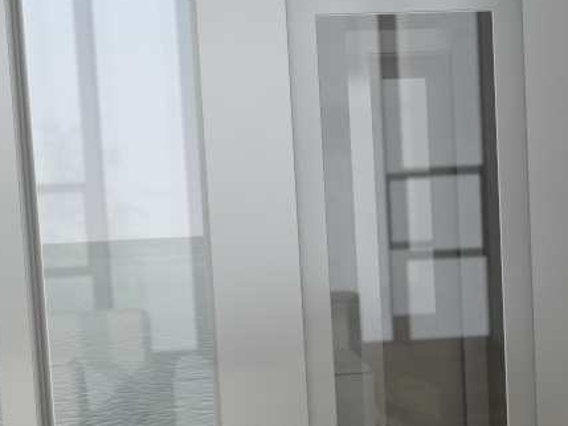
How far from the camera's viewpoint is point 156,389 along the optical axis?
4.16 meters

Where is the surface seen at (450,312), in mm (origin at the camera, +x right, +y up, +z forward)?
(580, -347, 4049)

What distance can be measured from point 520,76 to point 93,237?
5.17ft

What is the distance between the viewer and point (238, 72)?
13.2 ft

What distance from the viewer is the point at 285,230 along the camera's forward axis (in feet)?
13.2

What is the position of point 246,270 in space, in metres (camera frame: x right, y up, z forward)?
(-0.12, -0.20, 4.03)

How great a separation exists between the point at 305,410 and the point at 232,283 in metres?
0.50

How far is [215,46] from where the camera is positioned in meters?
4.02

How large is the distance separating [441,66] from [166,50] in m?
0.94

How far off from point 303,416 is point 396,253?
2.13 feet

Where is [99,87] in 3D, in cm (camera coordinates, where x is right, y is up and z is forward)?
(-62, 42, 415)

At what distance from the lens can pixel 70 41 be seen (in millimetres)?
4146

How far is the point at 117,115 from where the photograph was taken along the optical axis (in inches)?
163

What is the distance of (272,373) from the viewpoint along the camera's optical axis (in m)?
4.03

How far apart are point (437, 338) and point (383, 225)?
1.43 ft

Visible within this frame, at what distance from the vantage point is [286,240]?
4.03 metres

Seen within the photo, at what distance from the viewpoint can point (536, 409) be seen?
158 inches

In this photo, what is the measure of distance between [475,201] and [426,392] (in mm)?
688
